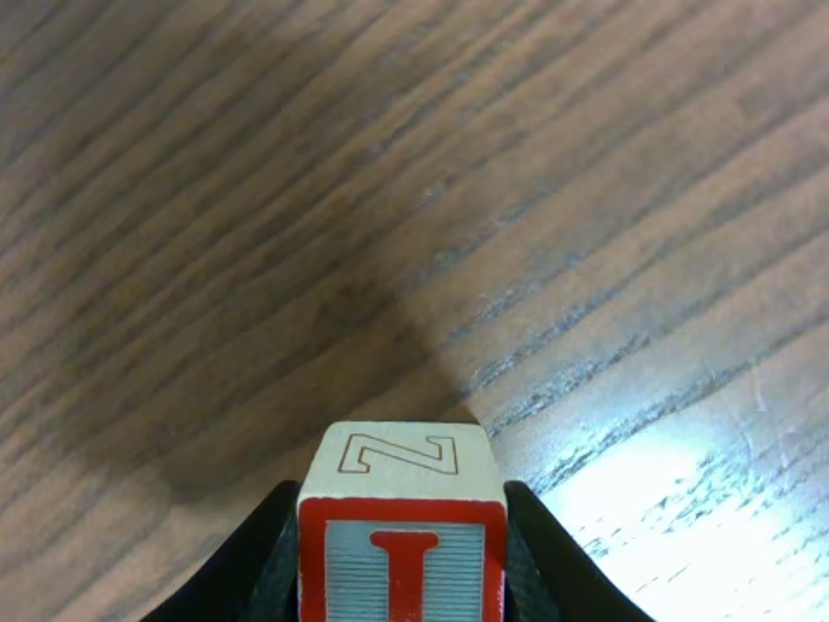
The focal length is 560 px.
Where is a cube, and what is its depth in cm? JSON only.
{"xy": [401, 507], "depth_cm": 7.7}
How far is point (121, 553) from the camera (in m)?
0.11
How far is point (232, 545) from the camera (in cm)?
6.9
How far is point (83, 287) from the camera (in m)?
0.11
